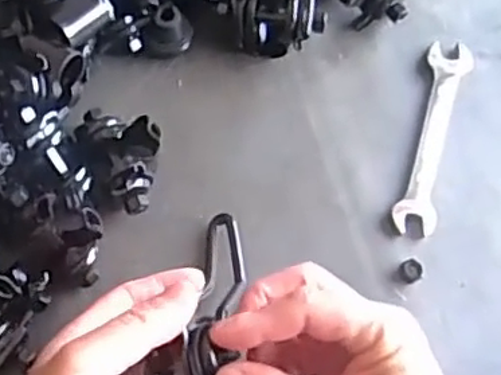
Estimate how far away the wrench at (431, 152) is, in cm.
48.8
